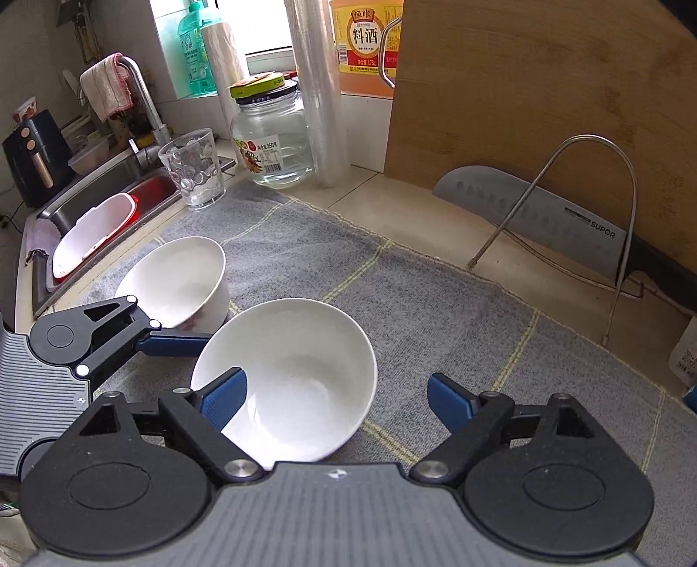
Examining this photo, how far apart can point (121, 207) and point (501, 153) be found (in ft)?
2.08

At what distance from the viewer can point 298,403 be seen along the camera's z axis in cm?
21.1

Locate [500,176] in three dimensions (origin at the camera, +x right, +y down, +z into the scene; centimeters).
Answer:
(12.8, -9.6, 21.9)

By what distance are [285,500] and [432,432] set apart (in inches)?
6.67

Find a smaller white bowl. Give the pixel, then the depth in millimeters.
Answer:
[179,279], 280 millimeters

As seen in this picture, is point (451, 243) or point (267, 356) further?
point (451, 243)

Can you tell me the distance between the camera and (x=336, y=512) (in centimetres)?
4.2

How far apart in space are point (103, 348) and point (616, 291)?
358mm

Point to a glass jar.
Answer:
(272, 135)

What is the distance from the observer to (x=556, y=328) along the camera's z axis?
0.722 feet

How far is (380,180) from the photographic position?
398mm

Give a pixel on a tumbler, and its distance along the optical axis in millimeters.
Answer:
[194, 168], 371 millimeters

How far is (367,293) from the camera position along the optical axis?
272mm

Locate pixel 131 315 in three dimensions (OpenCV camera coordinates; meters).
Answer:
(-0.136, 0.011, 0.182)

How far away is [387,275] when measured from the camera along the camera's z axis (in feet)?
0.93

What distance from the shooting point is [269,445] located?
182mm

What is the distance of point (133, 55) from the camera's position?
0.60 metres

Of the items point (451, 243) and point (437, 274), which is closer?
point (437, 274)

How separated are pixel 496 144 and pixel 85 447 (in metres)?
0.29

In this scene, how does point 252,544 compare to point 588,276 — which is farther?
point 588,276

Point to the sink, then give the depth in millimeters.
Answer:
[109,176], 765 millimeters
